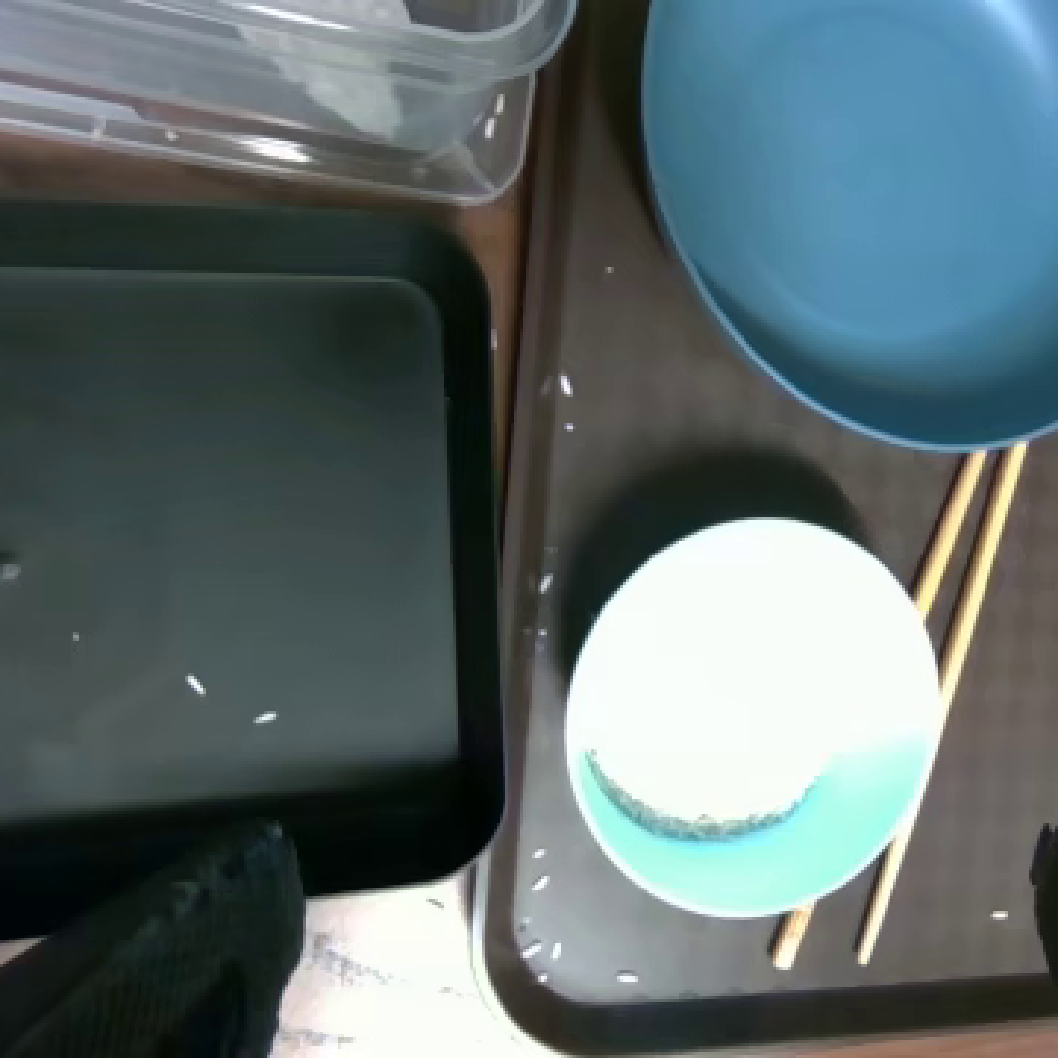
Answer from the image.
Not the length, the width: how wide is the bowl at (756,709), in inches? approximately 4.6 inches
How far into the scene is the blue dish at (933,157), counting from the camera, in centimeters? approximately 34.4 centimeters
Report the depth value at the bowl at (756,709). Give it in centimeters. approximately 32.2 centimeters
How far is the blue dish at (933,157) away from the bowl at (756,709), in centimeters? approximately 20.7 centimeters
